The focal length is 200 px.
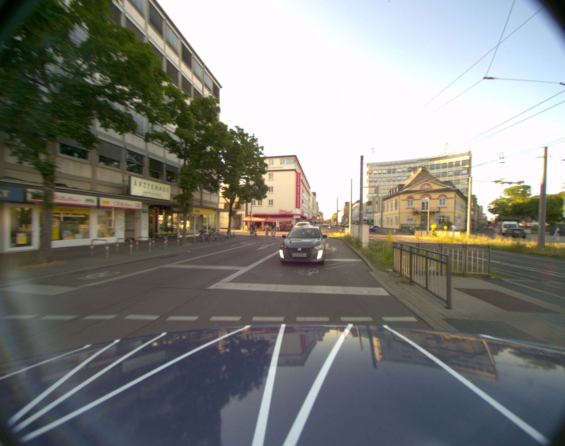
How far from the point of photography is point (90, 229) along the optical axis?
39.8 feet

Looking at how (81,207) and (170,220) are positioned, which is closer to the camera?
(81,207)

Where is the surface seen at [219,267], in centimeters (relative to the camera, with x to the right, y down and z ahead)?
(-251, 166, 778)

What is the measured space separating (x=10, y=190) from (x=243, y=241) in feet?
45.6

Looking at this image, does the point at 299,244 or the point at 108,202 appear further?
the point at 108,202

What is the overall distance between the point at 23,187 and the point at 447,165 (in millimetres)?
100414

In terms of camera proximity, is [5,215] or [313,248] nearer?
[313,248]

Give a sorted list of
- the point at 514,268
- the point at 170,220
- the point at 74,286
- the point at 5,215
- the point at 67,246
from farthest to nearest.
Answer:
the point at 170,220
the point at 67,246
the point at 5,215
the point at 514,268
the point at 74,286

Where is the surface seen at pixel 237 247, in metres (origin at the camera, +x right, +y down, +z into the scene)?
(-3.36, 1.66, 14.55)

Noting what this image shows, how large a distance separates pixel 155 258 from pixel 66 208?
668cm

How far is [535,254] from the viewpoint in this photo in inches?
422

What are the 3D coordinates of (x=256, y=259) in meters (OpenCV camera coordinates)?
(-1.31, 1.65, 9.51)

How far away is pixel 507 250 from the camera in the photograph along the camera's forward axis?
1248 centimetres

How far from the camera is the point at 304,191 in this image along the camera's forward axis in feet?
192

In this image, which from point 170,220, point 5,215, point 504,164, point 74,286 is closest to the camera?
point 74,286

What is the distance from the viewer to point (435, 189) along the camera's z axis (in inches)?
1632

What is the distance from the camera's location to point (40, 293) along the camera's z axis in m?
5.06

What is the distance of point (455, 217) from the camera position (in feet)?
140

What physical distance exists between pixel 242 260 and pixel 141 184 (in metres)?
9.80

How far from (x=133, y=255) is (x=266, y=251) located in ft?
23.2

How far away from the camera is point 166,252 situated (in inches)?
451

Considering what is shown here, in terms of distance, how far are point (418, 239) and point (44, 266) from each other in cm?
2796

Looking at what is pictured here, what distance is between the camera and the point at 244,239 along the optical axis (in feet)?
70.9
